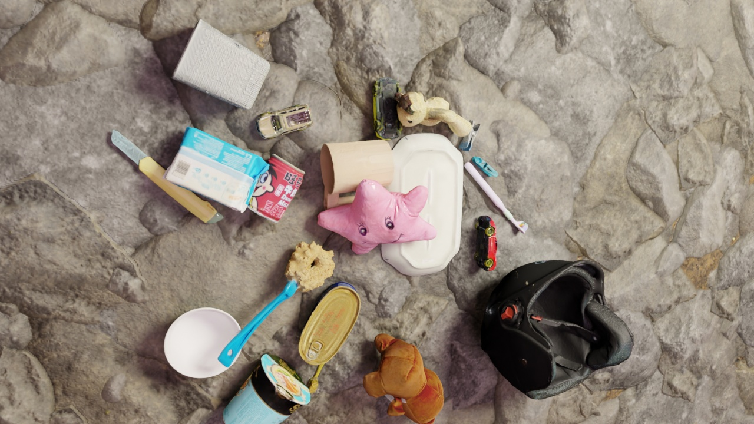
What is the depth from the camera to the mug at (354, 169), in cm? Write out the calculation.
Edge pixels: (321, 172), (393, 172)
Physical span across the line of sight ≈ 12.2 cm
Span in pixels = 393 - 321 = 72 px
Focal length ≈ 540 px
Distance from the camera = focal length * physical span / span in pixels = 540 * 12.2 / 72 = 91.5 cm
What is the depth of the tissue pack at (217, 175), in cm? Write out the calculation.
Edge pixels: (177, 152), (255, 187)
Physical span across the line of sight ≈ 12.9 cm
Span in pixels = sqrt((255 - 177)^2 + (187 - 152)^2) = 85 px
Distance from the camera = focal length * physical span / span in pixels = 540 * 12.9 / 85 = 82.0 cm
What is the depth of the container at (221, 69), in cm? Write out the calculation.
Edge pixels: (184, 48), (262, 85)
Physical span across the line of sight ≈ 12.7 cm
Span in pixels = sqrt((262 - 184)^2 + (85 - 48)^2) = 86 px
Distance from the camera = focal length * physical span / span in pixels = 540 * 12.7 / 86 = 79.7 cm
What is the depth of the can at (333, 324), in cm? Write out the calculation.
Edge pixels: (351, 285), (308, 363)
Physical span across the line of sight ≈ 15.7 cm
Span in pixels = sqrt((351 - 308)^2 + (363 - 285)^2) = 89 px
Distance from the camera = focal length * physical span / span in pixels = 540 * 15.7 / 89 = 95.3 cm
